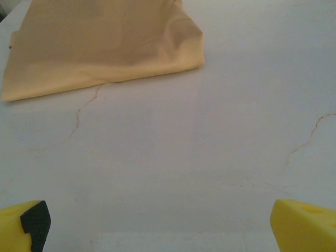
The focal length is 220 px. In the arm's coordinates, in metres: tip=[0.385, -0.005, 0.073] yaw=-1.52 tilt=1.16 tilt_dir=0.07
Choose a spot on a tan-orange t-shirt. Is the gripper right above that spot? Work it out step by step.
Tan-orange t-shirt: at (101, 41)
Where the gripper would land: (163, 246)
Gap right in the picture ≈ -0.061 m
Gap up in the picture ≈ 0.194 m
Picture right, in the arm's axes = (cos(yaw), sin(yaw)) = (cos(-1.52), sin(-1.52)) = (0.051, -0.999)
Picture up, in the arm's axes = (-sin(yaw), cos(yaw)) = (0.999, 0.051)
Move = gap right × picture right + gap up × picture up = -0.061 × (0.051, -0.999) + 0.194 × (0.999, 0.051) = (0.191, 0.071) m
New position = tip + move = (0.385, -0.005) + (0.191, 0.071) = (0.576, 0.066) m
Length of the move = √(0.191² + 0.071²) = 0.204 m
Lined up (within 0.02 m)? 0.204 ≥ 0.02, so no
